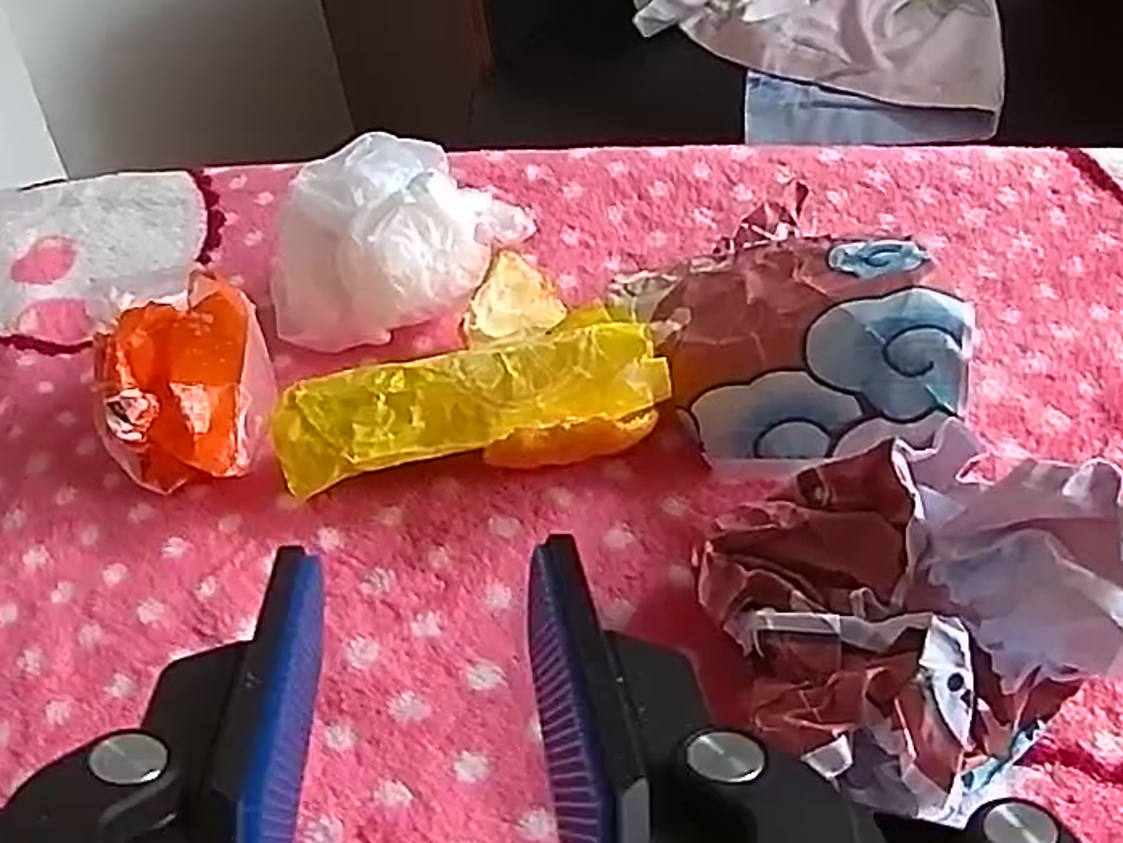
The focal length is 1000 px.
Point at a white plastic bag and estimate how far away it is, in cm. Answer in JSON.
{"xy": [378, 240], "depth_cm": 25.8}
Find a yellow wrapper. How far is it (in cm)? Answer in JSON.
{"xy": [467, 404], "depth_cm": 22.4}
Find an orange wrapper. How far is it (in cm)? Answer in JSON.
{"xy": [185, 404], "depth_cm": 23.5}
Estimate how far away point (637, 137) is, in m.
0.693
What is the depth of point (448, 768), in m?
0.179
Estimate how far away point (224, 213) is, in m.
0.366
